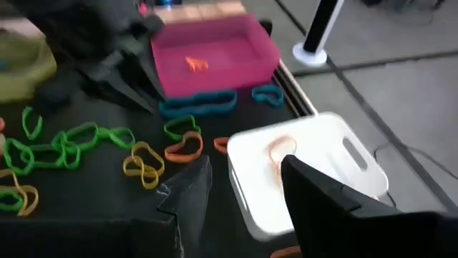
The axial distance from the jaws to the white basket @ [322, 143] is 25.8 cm.
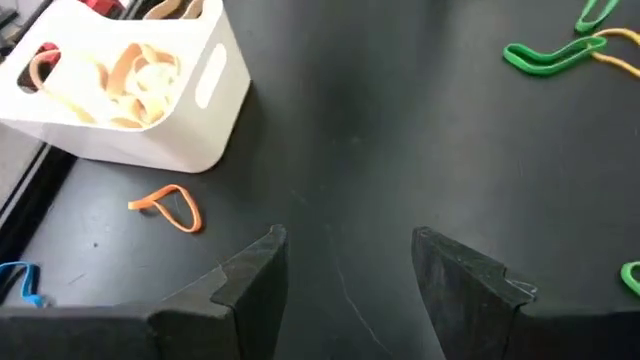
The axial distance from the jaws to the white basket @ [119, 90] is 25.1 cm.
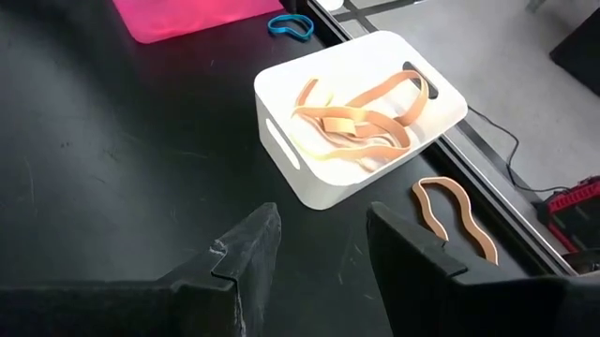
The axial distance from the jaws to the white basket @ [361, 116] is 25.7 cm.
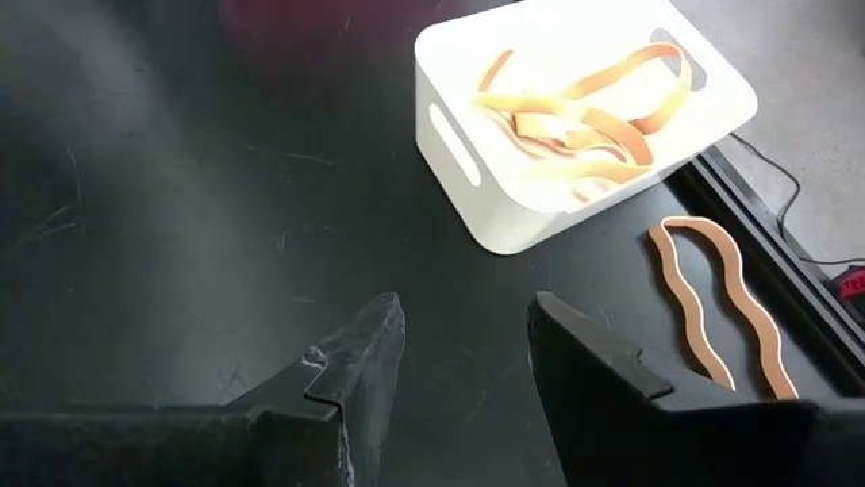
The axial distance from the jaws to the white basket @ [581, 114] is 24.2 cm.
